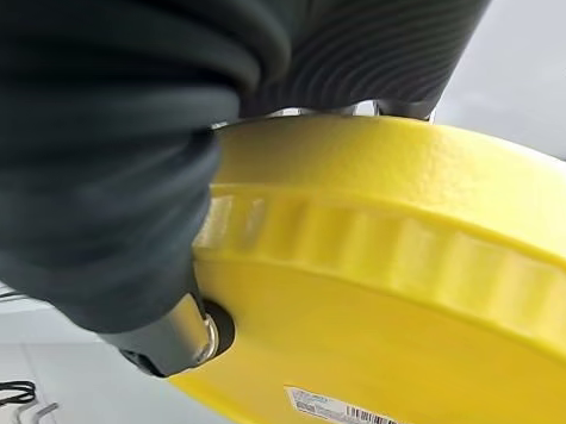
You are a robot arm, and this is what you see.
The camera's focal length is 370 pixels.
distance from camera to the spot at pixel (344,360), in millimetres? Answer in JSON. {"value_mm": 138}
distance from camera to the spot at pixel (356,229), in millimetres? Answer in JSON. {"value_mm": 75}
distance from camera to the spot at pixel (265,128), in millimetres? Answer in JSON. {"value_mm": 93}
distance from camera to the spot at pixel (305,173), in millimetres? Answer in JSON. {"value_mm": 83}
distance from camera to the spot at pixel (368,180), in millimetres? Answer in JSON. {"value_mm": 78}
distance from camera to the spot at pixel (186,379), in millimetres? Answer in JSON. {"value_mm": 191}
